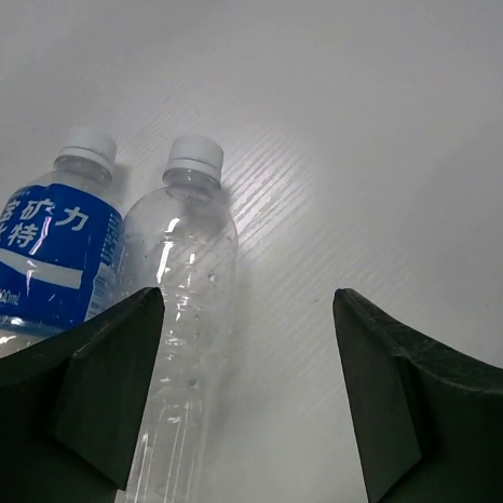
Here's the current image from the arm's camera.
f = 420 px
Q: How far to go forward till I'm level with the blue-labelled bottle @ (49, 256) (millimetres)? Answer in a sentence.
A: For the fingertips to be even with the blue-labelled bottle @ (49, 256), the arm must advance 41 mm.
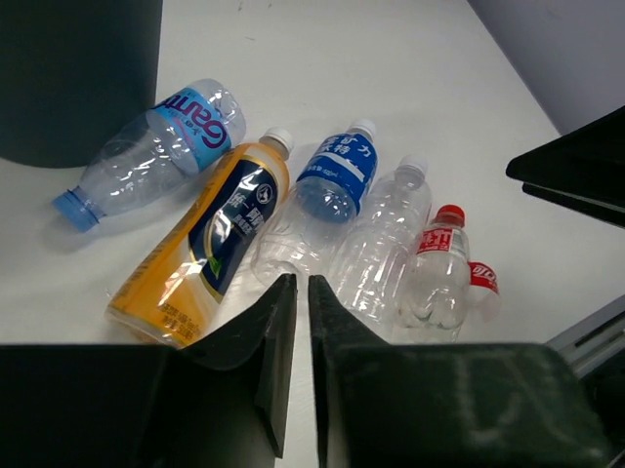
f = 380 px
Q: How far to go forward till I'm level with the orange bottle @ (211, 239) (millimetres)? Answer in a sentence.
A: For the fingertips to be even with the orange bottle @ (211, 239), the arm must advance 89 mm.
